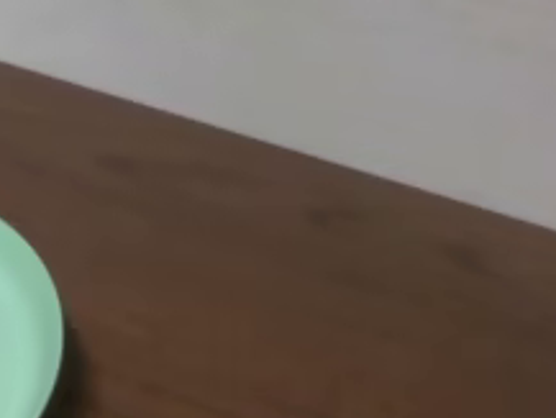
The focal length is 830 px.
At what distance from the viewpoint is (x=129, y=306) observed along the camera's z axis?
40.5 cm

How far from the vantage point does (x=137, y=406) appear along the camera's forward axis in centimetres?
34.8

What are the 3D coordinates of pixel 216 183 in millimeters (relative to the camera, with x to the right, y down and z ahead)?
(-41, -17, 541)

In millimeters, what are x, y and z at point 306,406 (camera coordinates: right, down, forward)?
(10, 87, 382)

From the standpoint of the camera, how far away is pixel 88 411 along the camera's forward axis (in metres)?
0.338

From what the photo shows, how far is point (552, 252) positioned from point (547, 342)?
11.1cm

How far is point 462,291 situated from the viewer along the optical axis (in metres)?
0.511

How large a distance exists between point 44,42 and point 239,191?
0.637ft

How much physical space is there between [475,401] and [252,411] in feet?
0.378

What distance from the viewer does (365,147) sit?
1.995 feet

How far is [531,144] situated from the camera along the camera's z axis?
59.3cm

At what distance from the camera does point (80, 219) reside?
1.506ft

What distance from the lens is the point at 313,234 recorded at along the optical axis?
0.519 meters

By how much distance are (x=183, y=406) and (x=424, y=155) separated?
30.8 centimetres

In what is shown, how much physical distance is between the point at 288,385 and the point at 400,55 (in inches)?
10.63

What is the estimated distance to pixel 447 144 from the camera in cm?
60.0

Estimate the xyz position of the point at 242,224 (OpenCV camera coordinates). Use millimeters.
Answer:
(-23, 9, 504)

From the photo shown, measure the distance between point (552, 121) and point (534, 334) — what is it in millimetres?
160
